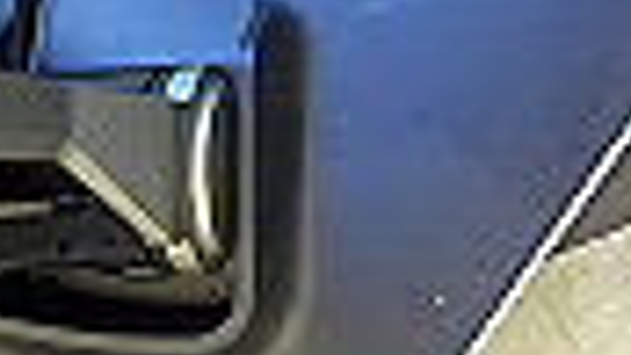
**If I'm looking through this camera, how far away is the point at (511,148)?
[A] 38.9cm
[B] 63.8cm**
[A] 38.9cm

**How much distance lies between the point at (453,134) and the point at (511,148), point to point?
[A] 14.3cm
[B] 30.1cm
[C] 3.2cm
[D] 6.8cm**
[C] 3.2cm

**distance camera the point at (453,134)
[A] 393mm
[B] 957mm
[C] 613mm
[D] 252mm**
[A] 393mm

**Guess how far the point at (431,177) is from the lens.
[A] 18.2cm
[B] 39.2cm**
[B] 39.2cm

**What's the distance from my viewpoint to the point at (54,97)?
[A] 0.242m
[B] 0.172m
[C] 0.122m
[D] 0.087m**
[A] 0.242m

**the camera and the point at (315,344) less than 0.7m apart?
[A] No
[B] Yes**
[B] Yes

